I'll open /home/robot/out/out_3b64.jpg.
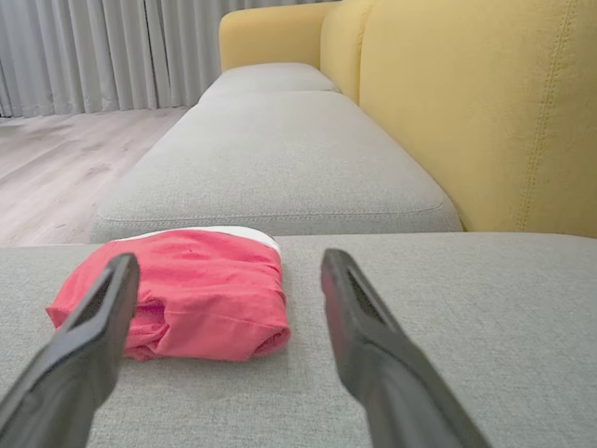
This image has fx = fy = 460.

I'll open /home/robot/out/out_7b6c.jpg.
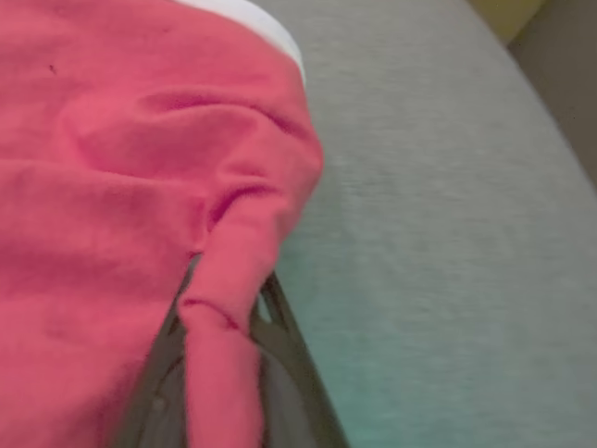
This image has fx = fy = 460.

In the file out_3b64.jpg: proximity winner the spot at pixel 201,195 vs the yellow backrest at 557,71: the yellow backrest at 557,71
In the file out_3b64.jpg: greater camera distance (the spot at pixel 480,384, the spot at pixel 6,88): the spot at pixel 6,88
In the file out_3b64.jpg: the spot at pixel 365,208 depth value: 66.0 centimeters
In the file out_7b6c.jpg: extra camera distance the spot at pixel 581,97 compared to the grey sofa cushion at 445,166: 29.0 centimeters
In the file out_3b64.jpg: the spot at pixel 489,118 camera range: 65.5 centimeters
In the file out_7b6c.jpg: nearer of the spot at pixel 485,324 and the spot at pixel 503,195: the spot at pixel 485,324
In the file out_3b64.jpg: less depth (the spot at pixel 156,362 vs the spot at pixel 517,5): the spot at pixel 156,362
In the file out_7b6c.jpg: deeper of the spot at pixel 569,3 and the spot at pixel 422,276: the spot at pixel 569,3
